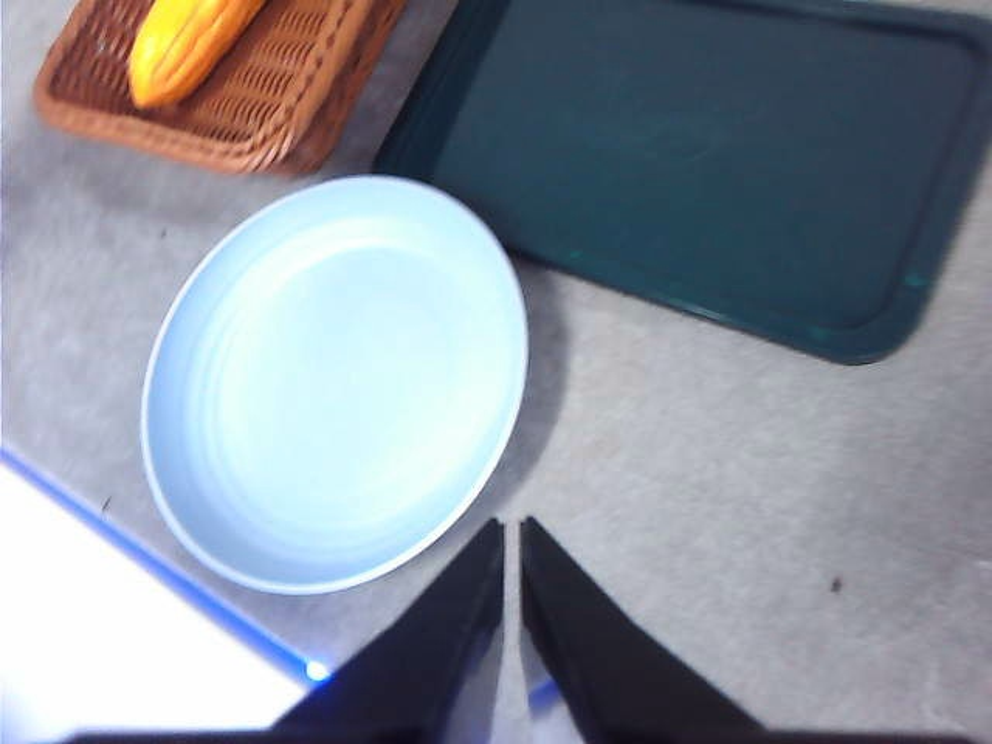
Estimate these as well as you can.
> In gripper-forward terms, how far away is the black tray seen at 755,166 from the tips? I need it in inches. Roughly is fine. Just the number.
8
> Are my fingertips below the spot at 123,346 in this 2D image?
Yes.
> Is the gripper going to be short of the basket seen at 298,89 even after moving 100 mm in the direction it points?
Yes.
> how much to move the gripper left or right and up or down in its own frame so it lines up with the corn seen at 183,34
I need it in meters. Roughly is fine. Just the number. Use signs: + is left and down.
[+0.18, -0.11]
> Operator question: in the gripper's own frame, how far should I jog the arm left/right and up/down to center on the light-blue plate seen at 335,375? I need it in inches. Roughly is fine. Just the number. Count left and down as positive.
[+3, +2]
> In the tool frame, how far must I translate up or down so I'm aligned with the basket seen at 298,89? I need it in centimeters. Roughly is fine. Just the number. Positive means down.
-8
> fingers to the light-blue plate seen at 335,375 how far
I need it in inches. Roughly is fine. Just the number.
10
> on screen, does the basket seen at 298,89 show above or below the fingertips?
Above.
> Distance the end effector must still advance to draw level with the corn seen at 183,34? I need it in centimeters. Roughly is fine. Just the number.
33
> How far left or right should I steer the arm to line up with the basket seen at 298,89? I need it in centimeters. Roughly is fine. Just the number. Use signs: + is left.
+10
